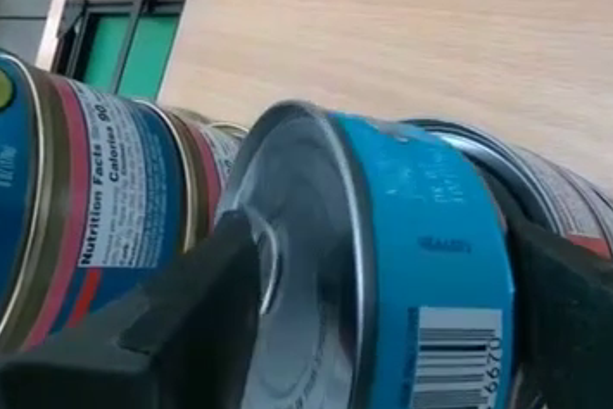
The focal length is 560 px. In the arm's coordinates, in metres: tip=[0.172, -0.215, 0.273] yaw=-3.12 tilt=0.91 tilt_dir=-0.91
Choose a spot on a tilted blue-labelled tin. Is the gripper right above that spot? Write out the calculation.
Tilted blue-labelled tin: at (377, 289)
Going straight down, the gripper lands at: (387, 240)
Offset right in the image ≈ 0.012 m
Offset up in the image ≈ -0.011 m
Image right, in the arm's axes = (cos(yaw), sin(yaw)) = (cos(-3.12), sin(-3.12)) = (-1.000, -0.022)
Image up, in the arm's axes = (-sin(yaw), cos(yaw)) = (0.022, -1.000)
Move = offset right × image right + offset up × image up = 0.012 × (-1.000, -0.022) + (-0.011) × (0.022, -1.000) = (-0.012, 0.011) m
New position = tip + move = (0.172, -0.215) + (-0.012, 0.011) = (0.160, -0.204) m
Distance to move = √((-0.012)² + 0.011²) = 0.016 m
Lined up (within 0.02 m)? 0.016 < 0.02, so yes
